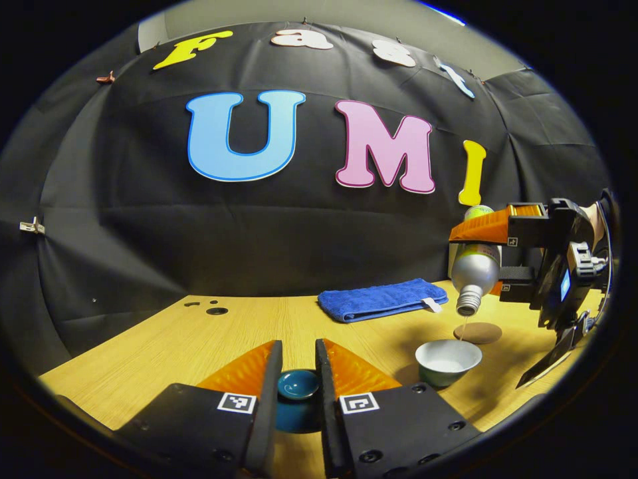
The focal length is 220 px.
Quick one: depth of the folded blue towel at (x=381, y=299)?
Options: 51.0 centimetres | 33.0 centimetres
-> 51.0 centimetres
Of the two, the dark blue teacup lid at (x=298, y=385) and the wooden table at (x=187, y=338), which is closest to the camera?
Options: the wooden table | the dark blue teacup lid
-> the dark blue teacup lid
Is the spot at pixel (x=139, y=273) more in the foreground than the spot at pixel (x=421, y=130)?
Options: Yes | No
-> Yes
